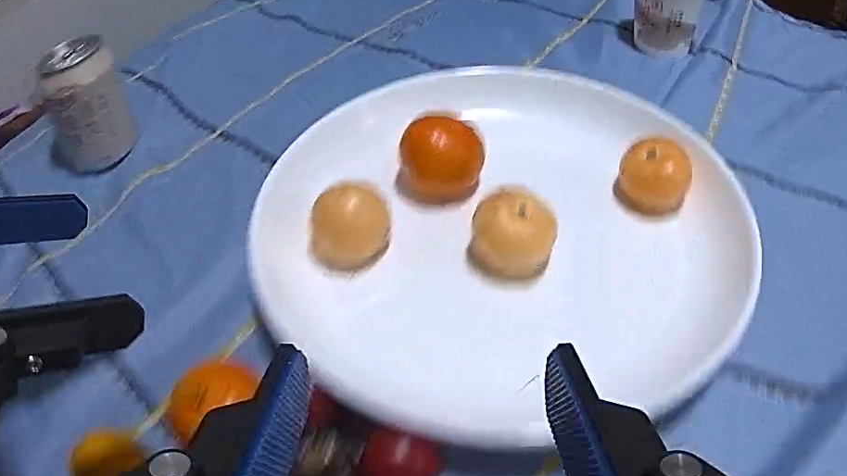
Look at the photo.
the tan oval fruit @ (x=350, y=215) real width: 3.8 cm
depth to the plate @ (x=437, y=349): 25.1 cm
